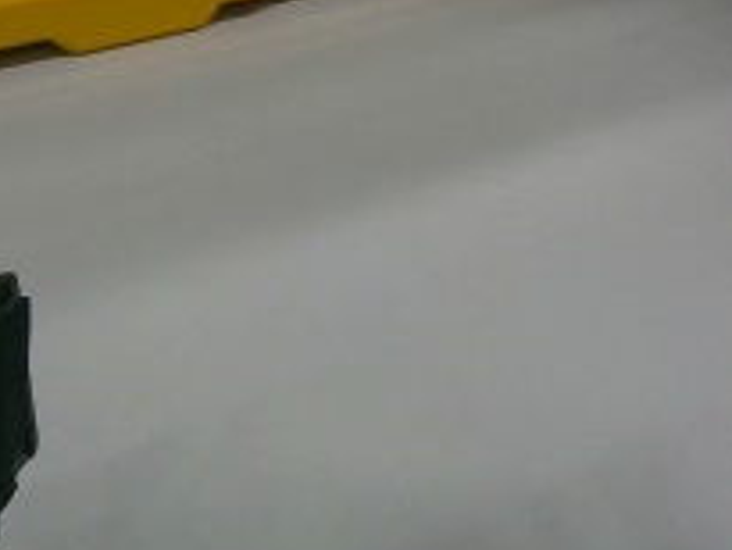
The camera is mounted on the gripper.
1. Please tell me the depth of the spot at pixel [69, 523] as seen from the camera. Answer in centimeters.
14.3 centimeters
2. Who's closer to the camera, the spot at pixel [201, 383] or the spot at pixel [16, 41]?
The spot at pixel [201, 383]
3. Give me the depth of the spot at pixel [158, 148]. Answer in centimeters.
23.2 centimeters
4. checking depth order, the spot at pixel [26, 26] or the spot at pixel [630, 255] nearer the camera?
The spot at pixel [630, 255]
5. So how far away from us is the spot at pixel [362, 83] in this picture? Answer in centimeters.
26.5 centimeters
